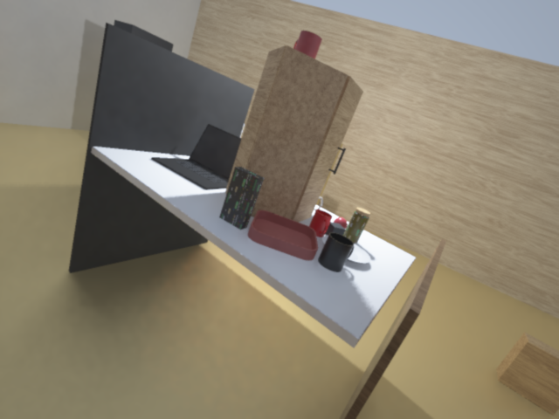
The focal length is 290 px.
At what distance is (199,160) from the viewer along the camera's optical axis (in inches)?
60.65

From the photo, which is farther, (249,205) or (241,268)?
(241,268)

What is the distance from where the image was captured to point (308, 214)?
52.47 inches

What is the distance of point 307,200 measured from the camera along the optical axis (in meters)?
1.221

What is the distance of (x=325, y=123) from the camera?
3.490 ft

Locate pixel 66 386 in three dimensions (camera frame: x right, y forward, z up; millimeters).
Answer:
(-705, 963, -586)

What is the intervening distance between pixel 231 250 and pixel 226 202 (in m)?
0.205

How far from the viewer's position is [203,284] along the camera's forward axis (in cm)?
170.6

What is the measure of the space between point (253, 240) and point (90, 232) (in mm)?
964

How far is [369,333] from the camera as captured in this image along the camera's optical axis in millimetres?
1825

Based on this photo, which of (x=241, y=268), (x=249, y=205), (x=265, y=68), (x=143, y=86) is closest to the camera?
(x=249, y=205)

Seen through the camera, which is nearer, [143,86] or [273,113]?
[273,113]

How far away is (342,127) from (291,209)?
0.400 m

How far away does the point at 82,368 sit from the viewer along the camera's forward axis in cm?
103.1

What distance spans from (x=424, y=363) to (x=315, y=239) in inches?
51.59

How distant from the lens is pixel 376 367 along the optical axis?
63.0 centimetres

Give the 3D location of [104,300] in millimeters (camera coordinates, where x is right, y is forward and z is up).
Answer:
(-809, 1342, -422)

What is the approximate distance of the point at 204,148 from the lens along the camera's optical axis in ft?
5.070

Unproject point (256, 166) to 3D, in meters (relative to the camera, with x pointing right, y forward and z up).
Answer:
(-0.084, 1.056, 0.157)

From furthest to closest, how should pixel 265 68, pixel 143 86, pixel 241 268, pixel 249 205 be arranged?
pixel 241 268, pixel 143 86, pixel 265 68, pixel 249 205

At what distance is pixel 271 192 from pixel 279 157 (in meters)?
0.137

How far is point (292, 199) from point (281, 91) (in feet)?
1.313
